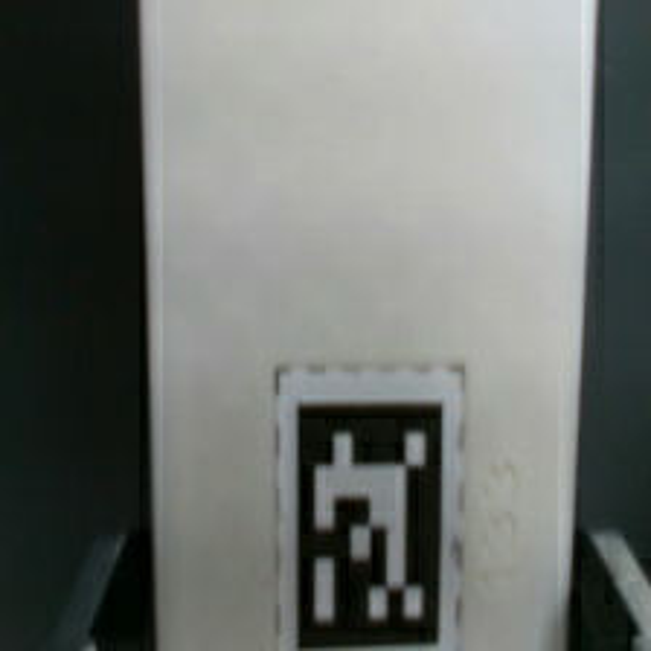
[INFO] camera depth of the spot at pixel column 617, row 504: 15.1 cm.
